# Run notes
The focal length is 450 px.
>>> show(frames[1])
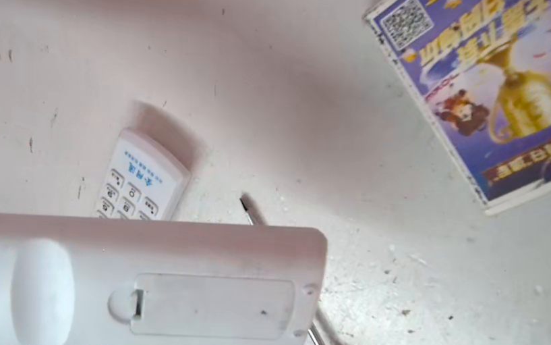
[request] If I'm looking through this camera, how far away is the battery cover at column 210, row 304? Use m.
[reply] Depth: 0.159 m.
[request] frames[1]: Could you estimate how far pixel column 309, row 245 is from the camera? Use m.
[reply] Looks like 0.175 m.
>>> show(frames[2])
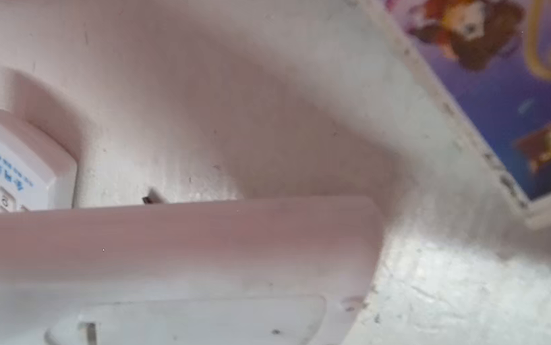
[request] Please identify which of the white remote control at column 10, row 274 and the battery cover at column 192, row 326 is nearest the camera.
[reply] The white remote control is the nearer one.
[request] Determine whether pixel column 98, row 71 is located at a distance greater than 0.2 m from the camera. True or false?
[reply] False
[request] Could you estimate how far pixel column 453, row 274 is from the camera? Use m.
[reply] Pixel column 453, row 274 sits about 0.133 m away.
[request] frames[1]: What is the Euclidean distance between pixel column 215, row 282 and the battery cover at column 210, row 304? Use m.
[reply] Around 0.008 m, point to point.
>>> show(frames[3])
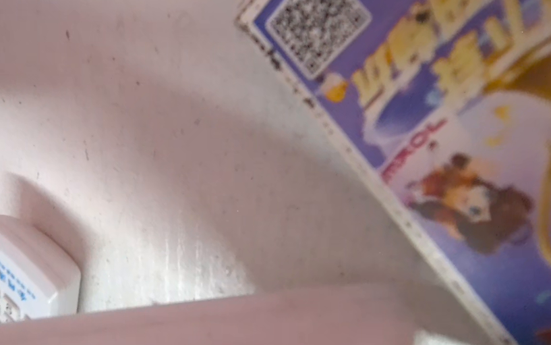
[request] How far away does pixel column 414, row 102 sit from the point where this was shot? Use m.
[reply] Roughly 0.087 m from the viewpoint.
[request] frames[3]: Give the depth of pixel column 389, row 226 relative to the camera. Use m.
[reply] Around 0.115 m.
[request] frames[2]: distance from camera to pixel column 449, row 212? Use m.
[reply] Looks like 0.129 m.
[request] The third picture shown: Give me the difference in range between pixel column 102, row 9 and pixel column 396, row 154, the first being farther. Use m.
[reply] 0.039 m behind.
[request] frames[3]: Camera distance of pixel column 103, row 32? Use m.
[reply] Roughly 0.132 m from the viewpoint.
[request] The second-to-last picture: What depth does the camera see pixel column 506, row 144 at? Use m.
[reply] About 0.101 m.
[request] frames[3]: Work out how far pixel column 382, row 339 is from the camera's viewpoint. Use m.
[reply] About 0.099 m from the camera.
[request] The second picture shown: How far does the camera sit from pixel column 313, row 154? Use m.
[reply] It's roughly 0.137 m from the lens.
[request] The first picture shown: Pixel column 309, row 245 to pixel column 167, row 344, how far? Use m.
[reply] That's roughly 0.062 m.
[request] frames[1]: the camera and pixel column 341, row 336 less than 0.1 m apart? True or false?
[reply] False
